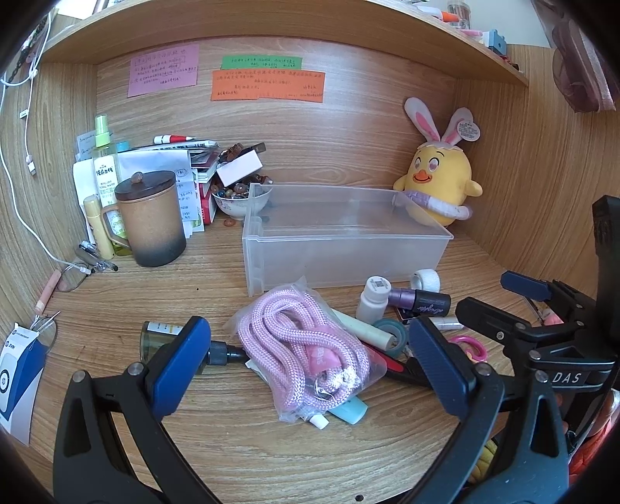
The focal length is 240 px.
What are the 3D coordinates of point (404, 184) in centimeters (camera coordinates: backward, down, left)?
(-49.5, -15.0, -21.4)

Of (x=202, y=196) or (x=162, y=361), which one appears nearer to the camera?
(x=162, y=361)

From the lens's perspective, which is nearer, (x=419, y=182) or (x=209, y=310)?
(x=209, y=310)

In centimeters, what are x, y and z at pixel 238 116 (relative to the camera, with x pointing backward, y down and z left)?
(-37.7, -24.9, 13.2)

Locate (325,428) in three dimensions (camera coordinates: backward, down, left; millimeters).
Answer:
(-147, 137, -12)

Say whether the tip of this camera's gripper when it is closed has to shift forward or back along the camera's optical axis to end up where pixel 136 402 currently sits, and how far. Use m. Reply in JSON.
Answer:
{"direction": "back", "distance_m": 0.084}

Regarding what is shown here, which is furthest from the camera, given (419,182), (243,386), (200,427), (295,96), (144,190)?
(419,182)

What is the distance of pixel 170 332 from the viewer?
0.505 ft

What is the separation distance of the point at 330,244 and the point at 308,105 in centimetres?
31.0

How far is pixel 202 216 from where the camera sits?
1.171ft

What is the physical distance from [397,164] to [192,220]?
17.50 inches

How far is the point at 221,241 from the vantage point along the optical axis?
35.2 cm

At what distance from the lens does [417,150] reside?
436 millimetres

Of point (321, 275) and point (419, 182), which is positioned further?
point (419, 182)

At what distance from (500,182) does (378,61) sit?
34.2 cm

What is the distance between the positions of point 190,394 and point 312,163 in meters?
0.440

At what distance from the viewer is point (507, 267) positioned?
34.5 centimetres

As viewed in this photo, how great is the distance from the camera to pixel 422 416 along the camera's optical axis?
151 mm

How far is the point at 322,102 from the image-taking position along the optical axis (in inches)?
15.48

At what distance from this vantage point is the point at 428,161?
39.6 centimetres

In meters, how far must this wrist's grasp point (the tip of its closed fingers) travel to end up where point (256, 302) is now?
0.091

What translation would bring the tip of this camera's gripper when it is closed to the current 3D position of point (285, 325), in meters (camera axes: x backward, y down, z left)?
(-0.059, 0.027, 0.020)

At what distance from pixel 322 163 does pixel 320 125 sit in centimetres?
8.0

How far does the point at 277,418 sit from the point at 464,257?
39.9 centimetres

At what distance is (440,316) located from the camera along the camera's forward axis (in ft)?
0.764

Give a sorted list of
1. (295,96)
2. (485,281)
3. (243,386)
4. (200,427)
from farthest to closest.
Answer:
1. (295,96)
2. (485,281)
3. (243,386)
4. (200,427)

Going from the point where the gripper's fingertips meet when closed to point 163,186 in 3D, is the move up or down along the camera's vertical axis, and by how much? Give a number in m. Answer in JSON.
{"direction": "up", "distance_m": 0.112}
